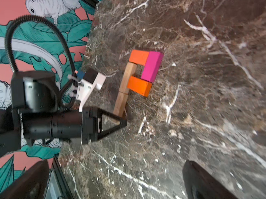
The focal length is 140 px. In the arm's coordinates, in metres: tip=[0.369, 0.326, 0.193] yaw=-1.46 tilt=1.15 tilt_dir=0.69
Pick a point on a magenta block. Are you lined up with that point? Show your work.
Magenta block: at (151, 66)
Spot straight below the gripper: (210, 160)
Gap right in the picture ≈ -0.065 m
Gap up in the picture ≈ 0.167 m
Picture right, in the arm's axes = (cos(yaw), sin(yaw)) = (cos(-1.46), sin(-1.46)) = (0.111, -0.994)
Picture up, in the arm's axes = (-sin(yaw), cos(yaw)) = (0.994, 0.111)
Move = gap right × picture right + gap up × picture up = -0.065 × (0.111, -0.994) + 0.167 × (0.994, 0.111) = (0.159, 0.083) m
New position = tip + move = (0.369, 0.326) + (0.159, 0.083) = (0.528, 0.409) m
Length of the move = √(0.159² + 0.083²) = 0.179 m
Lined up (within 0.02 m)? 0.179 ≥ 0.02, so no
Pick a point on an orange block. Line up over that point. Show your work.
Orange block: at (138, 57)
Spot straight below the gripper: (210, 160)
Gap right in the picture ≈ -0.095 m
Gap up in the picture ≈ 0.204 m
Picture right, in the arm's axes = (cos(yaw), sin(yaw)) = (cos(-1.46), sin(-1.46)) = (0.111, -0.994)
Picture up, in the arm's axes = (-sin(yaw), cos(yaw)) = (0.994, 0.111)
Move = gap right × picture right + gap up × picture up = -0.095 × (0.111, -0.994) + 0.204 × (0.994, 0.111) = (0.192, 0.117) m
New position = tip + move = (0.369, 0.326) + (0.192, 0.117) = (0.561, 0.443) m
Length of the move = √(0.192² + 0.117²) = 0.225 m
Lined up already (within 0.02 m)? 0.225 ≥ 0.02, so no
